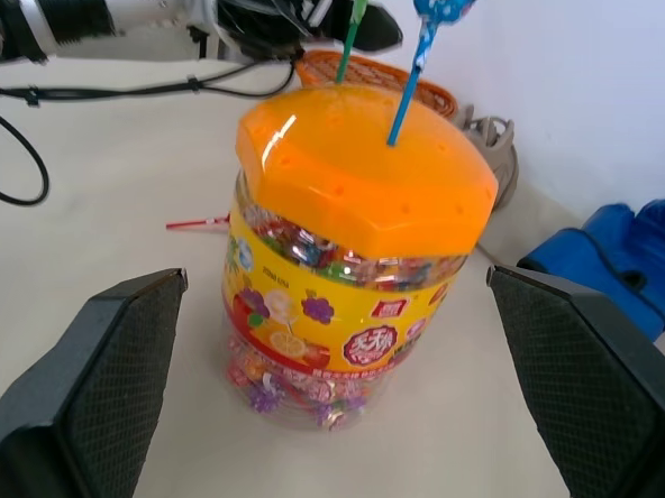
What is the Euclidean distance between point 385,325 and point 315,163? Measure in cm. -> 9.8 cm
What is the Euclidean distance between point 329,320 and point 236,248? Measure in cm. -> 6.7 cm
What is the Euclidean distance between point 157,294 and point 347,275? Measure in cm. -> 13.9 cm
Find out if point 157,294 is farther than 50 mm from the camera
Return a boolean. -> true
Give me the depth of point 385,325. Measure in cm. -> 24.3 cm
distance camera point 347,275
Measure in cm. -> 21.7 cm
